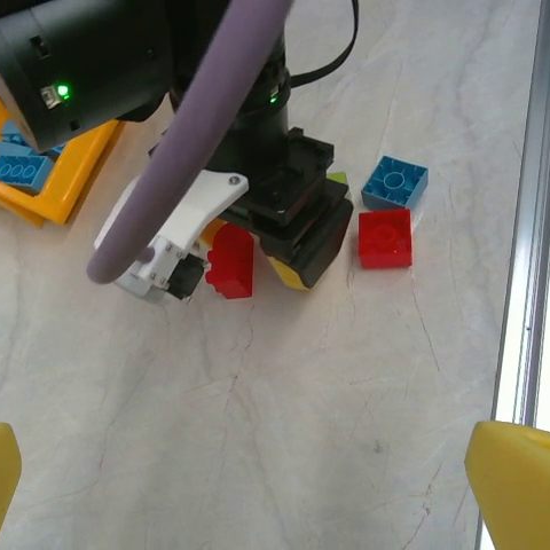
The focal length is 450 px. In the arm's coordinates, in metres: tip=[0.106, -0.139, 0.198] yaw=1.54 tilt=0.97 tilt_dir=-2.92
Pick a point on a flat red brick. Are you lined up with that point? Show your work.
Flat red brick: at (385, 240)
Where the gripper would land, going straight down: (358, 481)
Error right in the picture: about 0.037 m
Error up in the picture: about 0.135 m
Picture right, in the arm's axes = (cos(yaw), sin(yaw)) = (cos(1.54), sin(1.54)) = (0.031, 1.000)
Picture up, in the arm's axes = (-sin(yaw), cos(yaw)) = (-1.000, 0.031)
Move = error right * picture right + error up * picture up = 0.037 * (0.031, 1.000) + 0.135 * (-1.000, 0.031) = (-0.134, 0.041) m
Goal = tip + move = (0.106, -0.139) + (-0.134, 0.041) = (-0.028, -0.098) m
Distance to move = sqrt((-0.134)^2 + 0.041^2) = 0.140 m
Lined up (within 0.02 m)? 0.140 >= 0.02, so no
